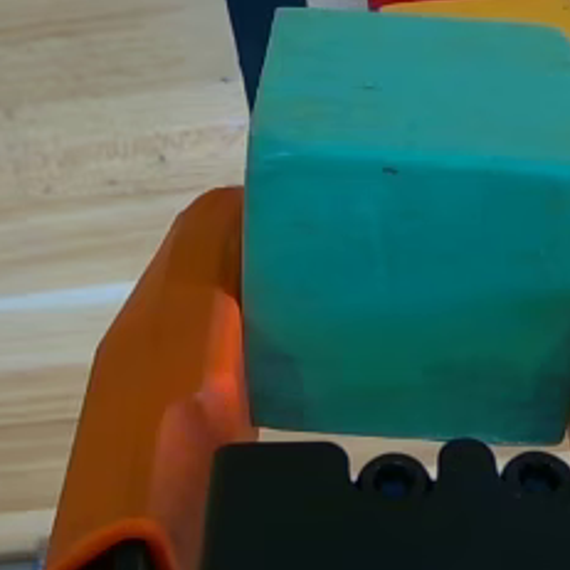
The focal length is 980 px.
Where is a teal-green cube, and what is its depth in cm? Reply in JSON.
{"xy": [437, 178], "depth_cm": 10.1}
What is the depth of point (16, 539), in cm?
34.2
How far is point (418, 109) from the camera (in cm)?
10.7
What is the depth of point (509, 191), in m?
0.10
